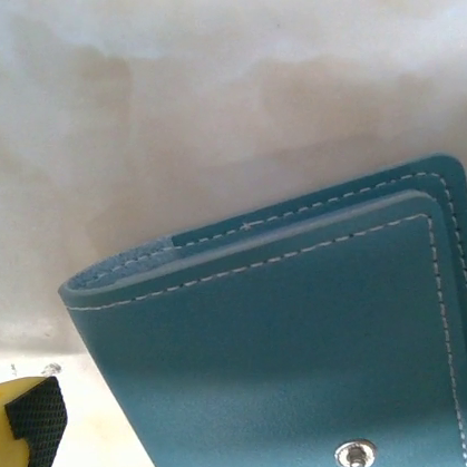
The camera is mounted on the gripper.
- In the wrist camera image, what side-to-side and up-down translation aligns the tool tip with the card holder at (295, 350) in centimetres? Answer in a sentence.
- Shift it 0.4 cm right and 1.7 cm up.
